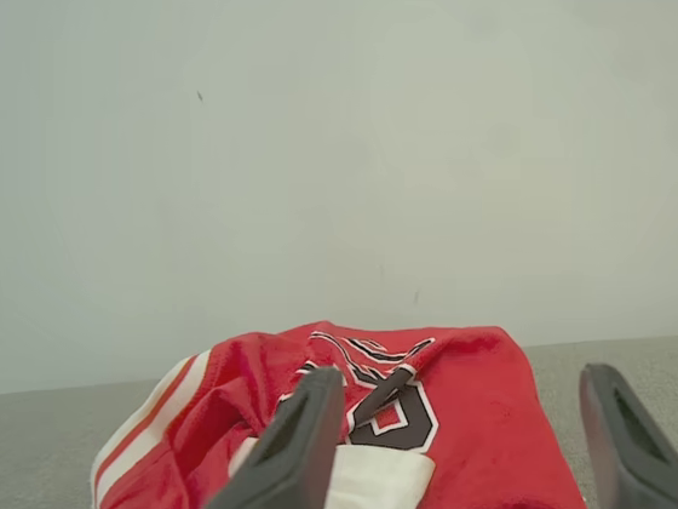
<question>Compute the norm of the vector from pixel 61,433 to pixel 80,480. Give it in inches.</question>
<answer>roughly 4.1in</answer>
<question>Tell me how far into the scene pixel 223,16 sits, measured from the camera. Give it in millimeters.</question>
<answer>Its depth is about 663mm.</answer>
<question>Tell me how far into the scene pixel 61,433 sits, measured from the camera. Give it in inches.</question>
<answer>That's 20.7in.</answer>
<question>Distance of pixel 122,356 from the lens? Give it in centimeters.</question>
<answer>It's 83.4cm away.</answer>
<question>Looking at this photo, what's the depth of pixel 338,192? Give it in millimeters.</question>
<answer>Its depth is about 677mm.</answer>
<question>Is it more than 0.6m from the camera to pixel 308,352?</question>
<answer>no</answer>
